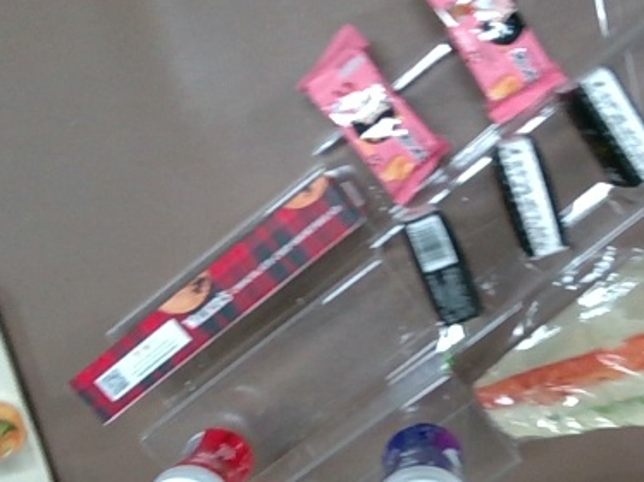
Tell me the distance from the camera to the surface at x=200, y=86.
A. 0.090 m
B. 0.306 m
C. 0.564 m
D. 0.166 m
Answer: C
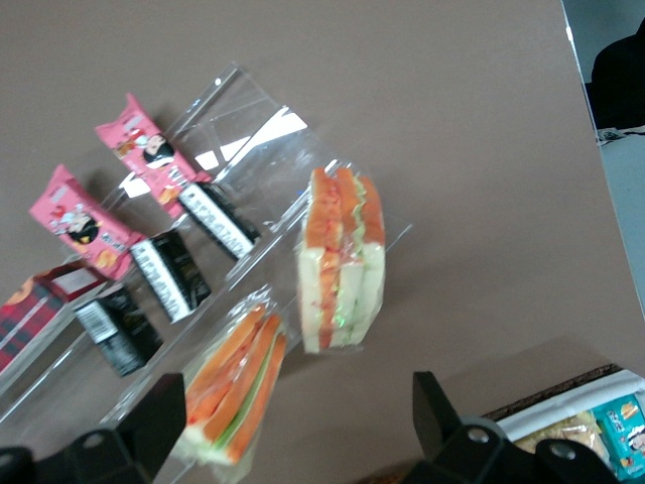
Tell me the distance from the camera to the surface at x=139, y=56.
A. 0.440 m
B. 0.262 m
Answer: A
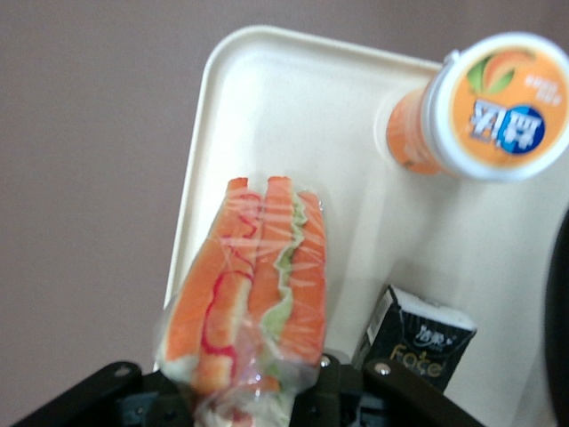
Tell me the distance from the camera to the small black carton at pixel x=418, y=342.
A. 0.197 m
B. 0.118 m
C. 0.329 m
Answer: A
